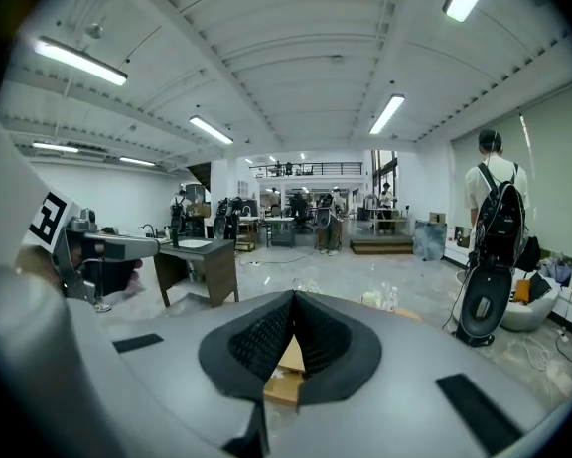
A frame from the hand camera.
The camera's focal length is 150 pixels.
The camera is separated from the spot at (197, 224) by 4.42 m.
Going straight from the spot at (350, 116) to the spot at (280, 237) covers 3.26 m.
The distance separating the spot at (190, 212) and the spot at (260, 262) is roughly 3.10 m.
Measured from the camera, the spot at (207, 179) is 4.74 m away.
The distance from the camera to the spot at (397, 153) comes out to 3.66 m.
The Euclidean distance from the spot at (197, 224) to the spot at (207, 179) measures 1.58 m.
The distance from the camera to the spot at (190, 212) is 4.30 m.
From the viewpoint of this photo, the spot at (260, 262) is 2.90 m away.
